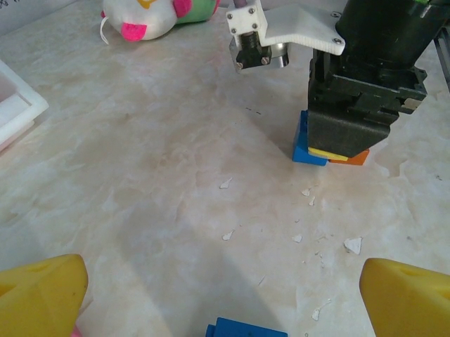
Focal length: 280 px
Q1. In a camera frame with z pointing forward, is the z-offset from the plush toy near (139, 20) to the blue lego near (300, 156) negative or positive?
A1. Negative.

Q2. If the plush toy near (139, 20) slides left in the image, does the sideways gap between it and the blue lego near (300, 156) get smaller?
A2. No.

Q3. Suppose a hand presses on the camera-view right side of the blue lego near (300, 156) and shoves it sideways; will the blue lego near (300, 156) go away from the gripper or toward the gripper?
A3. Toward the gripper.

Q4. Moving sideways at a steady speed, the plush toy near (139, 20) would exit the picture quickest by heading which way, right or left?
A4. Left.

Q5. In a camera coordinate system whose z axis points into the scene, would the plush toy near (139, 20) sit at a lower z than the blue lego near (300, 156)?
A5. No.

